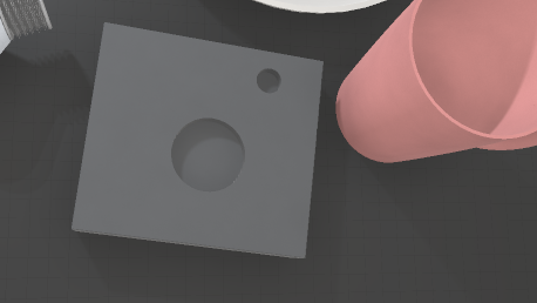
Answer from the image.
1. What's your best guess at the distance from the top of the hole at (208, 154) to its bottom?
0.008 m.
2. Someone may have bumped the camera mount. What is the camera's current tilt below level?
72°.
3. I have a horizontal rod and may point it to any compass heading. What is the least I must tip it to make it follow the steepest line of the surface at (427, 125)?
87°.
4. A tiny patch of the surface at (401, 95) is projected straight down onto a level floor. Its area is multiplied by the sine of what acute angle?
3°.
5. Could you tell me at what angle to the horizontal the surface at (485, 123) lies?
86°.
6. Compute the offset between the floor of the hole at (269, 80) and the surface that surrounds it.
0.008 m.
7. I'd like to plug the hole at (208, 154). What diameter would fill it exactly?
0.047 m.
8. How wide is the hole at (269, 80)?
0.017 m.
